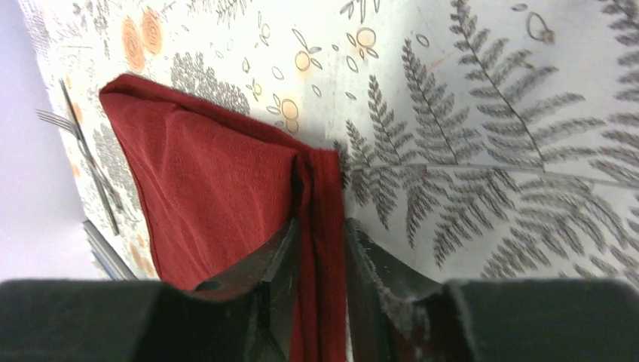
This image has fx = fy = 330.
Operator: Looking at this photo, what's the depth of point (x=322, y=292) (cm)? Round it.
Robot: 17 cm
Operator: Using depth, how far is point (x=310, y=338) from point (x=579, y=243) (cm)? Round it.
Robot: 14 cm
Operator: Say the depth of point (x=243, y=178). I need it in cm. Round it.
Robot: 16 cm
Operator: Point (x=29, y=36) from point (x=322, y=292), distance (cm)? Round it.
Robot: 63 cm
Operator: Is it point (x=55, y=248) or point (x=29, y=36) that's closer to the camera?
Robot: Point (x=29, y=36)
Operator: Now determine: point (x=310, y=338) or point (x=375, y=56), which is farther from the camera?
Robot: Point (x=310, y=338)
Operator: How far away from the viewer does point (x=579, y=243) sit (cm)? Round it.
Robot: 9 cm
